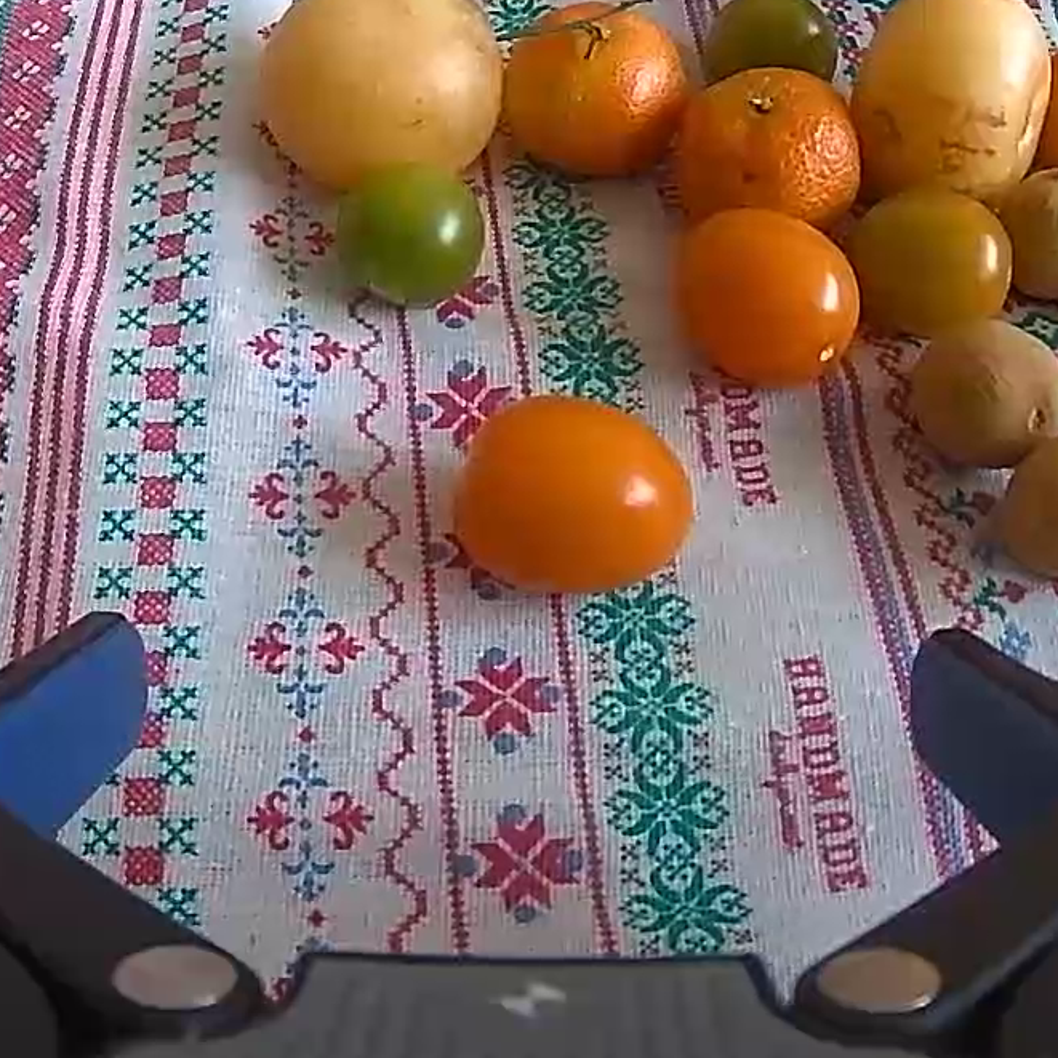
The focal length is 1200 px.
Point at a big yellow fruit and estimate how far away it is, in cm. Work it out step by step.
Pixel: (383, 68)
Endpoints: (260, 90), (499, 54)
Span in the image = sqrt((499 - 260)^2 + (90 - 54)^2) = 242 px
Physical span: about 4.9 cm
Depth = focal length * physical span / span in the image = 1200 * 4.9 / 242 = 24.3 cm
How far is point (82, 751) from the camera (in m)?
0.119
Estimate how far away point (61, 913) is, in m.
0.066
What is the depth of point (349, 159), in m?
0.231
